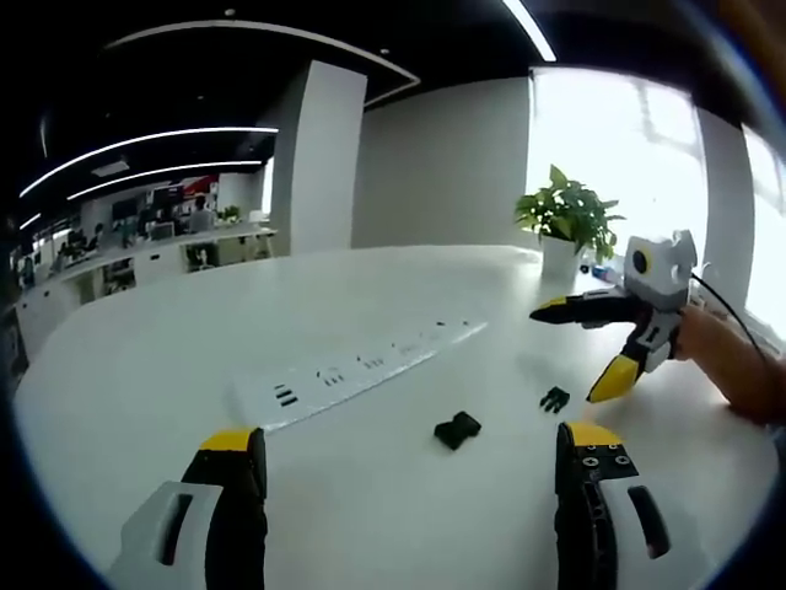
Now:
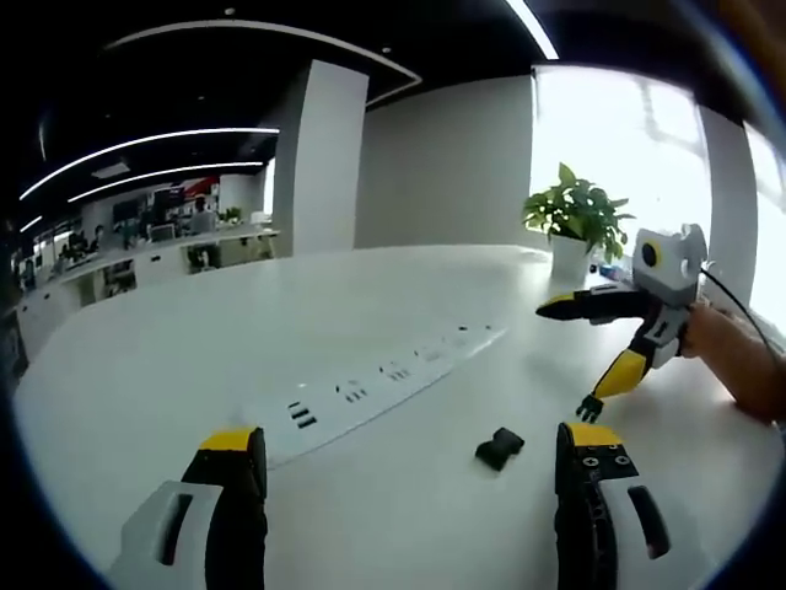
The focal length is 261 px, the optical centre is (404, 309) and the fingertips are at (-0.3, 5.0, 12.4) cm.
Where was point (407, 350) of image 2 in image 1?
[385, 342]
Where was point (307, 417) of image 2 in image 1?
[290, 397]
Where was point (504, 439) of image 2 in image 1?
[463, 422]
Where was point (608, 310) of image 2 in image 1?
[600, 315]
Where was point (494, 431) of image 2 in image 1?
[454, 414]
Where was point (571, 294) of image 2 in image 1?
[564, 298]
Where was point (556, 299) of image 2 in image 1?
[550, 303]
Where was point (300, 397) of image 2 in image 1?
[284, 381]
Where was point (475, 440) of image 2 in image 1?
[436, 422]
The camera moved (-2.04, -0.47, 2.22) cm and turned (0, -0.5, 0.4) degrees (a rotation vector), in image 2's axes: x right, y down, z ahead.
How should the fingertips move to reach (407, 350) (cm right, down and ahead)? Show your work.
In image 1: (385, 342)
Lens distortion: small
Without the rotation = (385, 342) rotated by (0, 0.5, -0.4) degrees = (388, 342)
Disparity in x = 388 − 407 = -19 px
Pixels from centre = 388 − 404 = -16 px
Depth = (focal length × move right − pixels from centre × move ahead) ÷ disparity = (261 × (-2.04) − (-16) × 2.22) ÷ (-19) = (-532.44 − (-35.52)) ÷ (-19) = -496.92 ÷ (-19) = 26.2 cm
Right of the camera = (x − centre x) × depth ÷ focal length = (407 − 404) × 26.2 ÷ 261 = 0.3 cm
Down from the camera = (y − centre y) × depth ÷ focal length = (350 − 309) × 26.2 ÷ 261 = 4.1 cm
From the fingertips = (right, down, depth) − fingertips = (0.3, 4.1, 26.2) − (-0.3, 5.0, 12.4) = (0.6, -0.9, 13.8) cm
Between the fingers? no
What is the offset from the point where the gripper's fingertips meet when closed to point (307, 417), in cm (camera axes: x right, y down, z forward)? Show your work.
In image 1: (290, 397)
Lens distortion: noticeable, but triangulation still works here
Without the rotation = (290, 397) rotated by (0, 0.5, -0.4) degrees = (293, 397)
Disparity in y = 397 − 417 = -20 px
Pixels from centre = 397 − 309 = 88 px
Depth = (focal length × move down − pixels from centre × move ahead) ÷ disparity = (261 × (-0.47) − 88 × 2.22) ÷ (-20) = (-122.67 − 195.36) ÷ (-20) = -318.03 ÷ (-20) = 15.9 cm
Right of the camera ≈ -6.7 cm
Down from the camera ≈ 7.4 cm
From the fingertips = (right, down, depth) − fingertips = (-6.7, 7.4, 15.9) − (-0.3, 5.0, 12.4) = (-6.4, 2.4, 3.5) cm
Between the fingers? no
